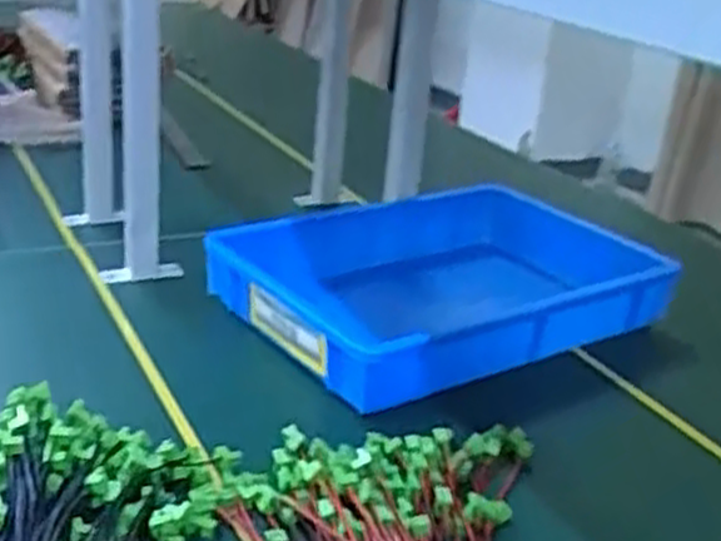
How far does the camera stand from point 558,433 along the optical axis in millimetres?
832

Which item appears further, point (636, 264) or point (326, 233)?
point (326, 233)

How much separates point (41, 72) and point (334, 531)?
1318mm

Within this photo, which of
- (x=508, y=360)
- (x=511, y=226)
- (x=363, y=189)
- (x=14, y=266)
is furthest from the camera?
(x=363, y=189)

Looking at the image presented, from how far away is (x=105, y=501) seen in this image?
680 millimetres

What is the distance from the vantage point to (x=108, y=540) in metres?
0.642

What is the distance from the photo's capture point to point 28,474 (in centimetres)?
69.0

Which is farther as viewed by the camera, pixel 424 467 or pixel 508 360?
pixel 508 360

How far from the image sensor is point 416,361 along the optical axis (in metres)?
0.868

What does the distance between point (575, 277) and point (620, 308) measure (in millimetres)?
57

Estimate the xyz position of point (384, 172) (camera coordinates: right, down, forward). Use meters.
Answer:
(0.034, -0.139, 1.354)

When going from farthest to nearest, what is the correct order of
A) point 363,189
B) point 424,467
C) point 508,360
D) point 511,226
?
point 363,189, point 511,226, point 508,360, point 424,467

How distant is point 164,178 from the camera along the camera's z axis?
1.518 metres

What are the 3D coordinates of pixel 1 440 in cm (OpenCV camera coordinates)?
(-26.9, 12.7, 70.3)

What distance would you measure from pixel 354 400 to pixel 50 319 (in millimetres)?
417

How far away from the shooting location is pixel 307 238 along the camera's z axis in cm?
109.2

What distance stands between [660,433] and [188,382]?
0.497 meters

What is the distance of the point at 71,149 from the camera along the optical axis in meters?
1.578

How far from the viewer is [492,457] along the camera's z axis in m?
0.784

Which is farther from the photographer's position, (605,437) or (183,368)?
(183,368)

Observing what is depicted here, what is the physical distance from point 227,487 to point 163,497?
0.190ft

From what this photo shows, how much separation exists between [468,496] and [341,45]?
811mm

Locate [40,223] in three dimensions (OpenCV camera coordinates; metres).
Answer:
(-0.390, -0.057, 1.146)
